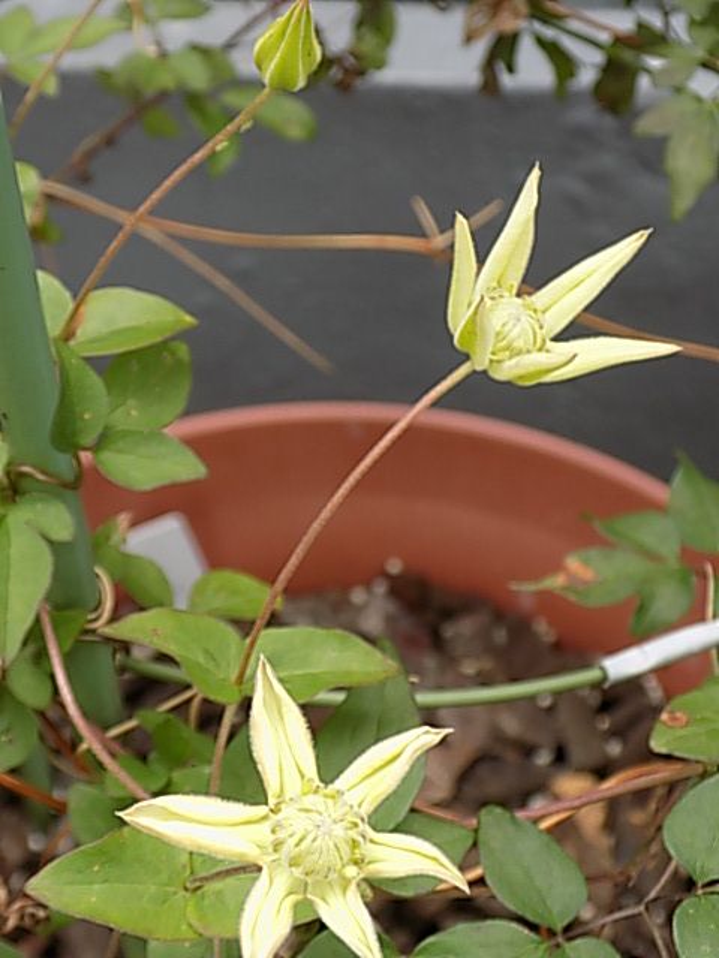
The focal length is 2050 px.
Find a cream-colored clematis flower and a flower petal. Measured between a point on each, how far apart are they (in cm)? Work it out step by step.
Cream-colored clematis flower: pixel (539, 313), depth ≈ 38.7 cm
Flower petal: pixel (204, 825), depth ≈ 34.0 cm
Difference in the image plane ≈ 10.7 cm
Depth difference = 38.7 - 34.0 = 4.7 cm
Straight-line distance = sqrt(difference in the image plane^2 + depth difference^2) = sqrt(10.7^2 + 4.7^2) = 11.7 cm
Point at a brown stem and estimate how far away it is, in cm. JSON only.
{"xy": [155, 202], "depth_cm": 41.4}
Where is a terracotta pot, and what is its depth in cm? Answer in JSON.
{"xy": [402, 506], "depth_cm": 66.5}
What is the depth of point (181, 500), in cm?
63.9
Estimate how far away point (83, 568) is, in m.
0.445
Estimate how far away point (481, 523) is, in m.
0.658
